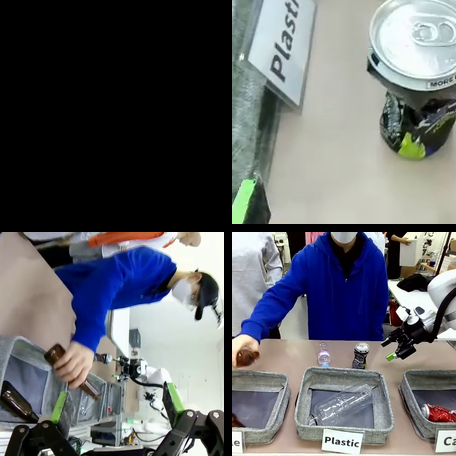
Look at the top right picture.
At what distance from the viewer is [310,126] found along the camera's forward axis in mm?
299

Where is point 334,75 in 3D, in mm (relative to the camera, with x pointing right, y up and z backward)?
(-8, 31, -317)

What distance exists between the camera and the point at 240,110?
229mm

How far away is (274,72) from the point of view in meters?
0.266

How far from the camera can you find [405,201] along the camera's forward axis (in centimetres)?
26.8

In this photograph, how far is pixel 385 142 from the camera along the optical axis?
0.947 ft

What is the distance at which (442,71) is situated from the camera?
0.553 feet

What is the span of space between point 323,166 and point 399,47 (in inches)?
5.43

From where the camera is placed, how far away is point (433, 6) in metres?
0.181

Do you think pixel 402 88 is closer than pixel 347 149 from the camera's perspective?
Yes

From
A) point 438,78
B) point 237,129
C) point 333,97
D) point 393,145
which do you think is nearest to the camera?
point 438,78

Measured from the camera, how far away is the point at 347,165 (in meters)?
0.283

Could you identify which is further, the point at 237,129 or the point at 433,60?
the point at 237,129

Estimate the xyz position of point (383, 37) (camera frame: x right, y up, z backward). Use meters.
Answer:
(0.019, 0.037, -0.179)

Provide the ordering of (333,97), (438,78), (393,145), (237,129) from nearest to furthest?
1. (438,78)
2. (237,129)
3. (393,145)
4. (333,97)

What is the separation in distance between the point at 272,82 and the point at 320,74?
0.212 ft

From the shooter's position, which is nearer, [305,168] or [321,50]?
[305,168]

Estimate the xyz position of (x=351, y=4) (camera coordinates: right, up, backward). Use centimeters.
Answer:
(0.7, 10.4, -34.9)

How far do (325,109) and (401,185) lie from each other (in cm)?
8.8

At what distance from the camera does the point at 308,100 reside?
30.9cm

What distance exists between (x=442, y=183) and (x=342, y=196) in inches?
2.99

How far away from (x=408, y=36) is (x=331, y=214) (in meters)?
0.151

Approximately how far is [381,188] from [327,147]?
0.176ft
